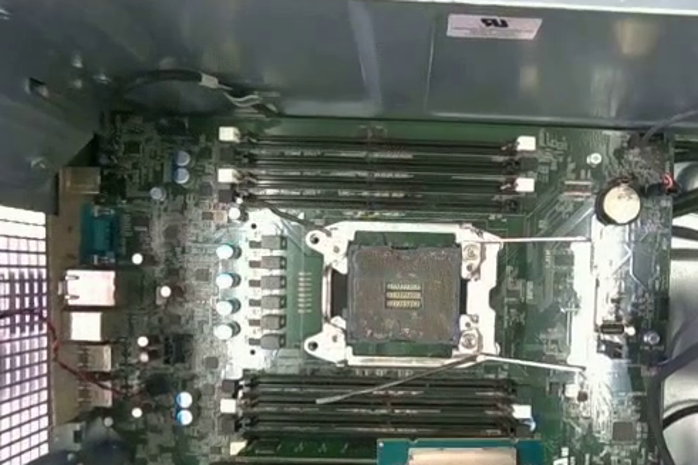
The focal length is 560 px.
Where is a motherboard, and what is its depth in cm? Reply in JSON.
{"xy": [302, 292], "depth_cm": 29.9}
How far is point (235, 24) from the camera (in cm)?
18.8
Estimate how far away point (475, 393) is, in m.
0.30
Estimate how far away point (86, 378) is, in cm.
28.0
